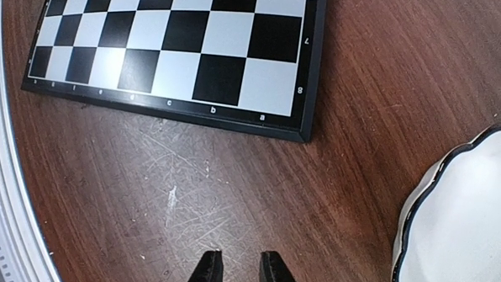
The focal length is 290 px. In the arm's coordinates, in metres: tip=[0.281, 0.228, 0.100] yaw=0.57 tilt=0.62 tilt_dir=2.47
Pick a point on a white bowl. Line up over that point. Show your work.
White bowl: at (447, 242)
Going straight down, the gripper lands at: (272, 217)
Offset right in the picture ≈ 0.119 m
Offset up in the picture ≈ -0.025 m
Picture right, in the arm's axes = (cos(yaw), sin(yaw)) = (cos(0.57), sin(0.57)) = (0.842, 0.540)
Picture up, in the arm's axes = (-sin(yaw), cos(yaw)) = (-0.540, 0.842)
Move = offset right × picture right + offset up × picture up = 0.119 × (0.842, 0.540) + (-0.025) × (-0.540, 0.842) = (0.114, 0.043) m
Target = tip + move = (0.281, 0.228) + (0.114, 0.043) = (0.395, 0.271) m
Length of the move = √(0.114² + 0.043²) = 0.122 m
Already lined up (within 0.02 m)? 0.122 ≥ 0.02, so no
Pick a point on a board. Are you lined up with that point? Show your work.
Board: at (216, 47)
Going straight down, the gripper lands at: (272, 217)
Offset right in the picture ≈ -0.031 m
Offset up in the picture ≈ 0.111 m
Picture right, in the arm's axes = (cos(yaw), sin(yaw)) = (cos(0.57), sin(0.57)) = (0.842, 0.540)
Picture up, in the arm's axes = (-sin(yaw), cos(yaw)) = (-0.540, 0.842)
Move = offset right × picture right + offset up × picture up = -0.031 × (0.842, 0.540) + 0.111 × (-0.540, 0.842) = (-0.086, 0.077) m
Target = tip + move = (0.281, 0.228) + (-0.086, 0.077) = (0.195, 0.305) m
Length of the move = √((-0.086)² + 0.077²) = 0.115 m
Lined up (within 0.02 m)? 0.115 ≥ 0.02, so no
